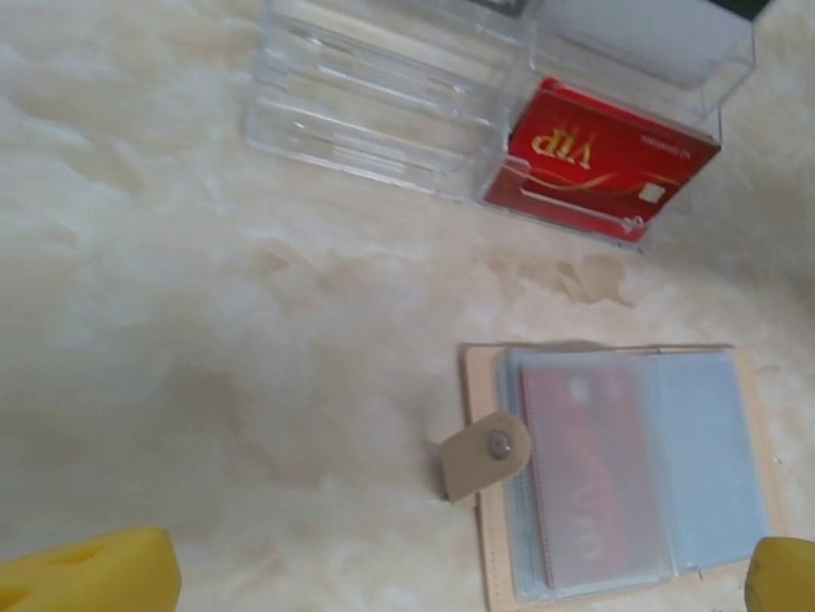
Rotating the picture 90 degrees counterclockwise, which would sit farther right, the reddish card at pixel (593, 479) or the red VIP card at pixel (600, 157)? Answer: The reddish card.
If the picture were mirrored top-to-bottom, would the reddish card at pixel (593, 479) then sit nearer the top edge than the red VIP card at pixel (600, 157)? Answer: Yes.
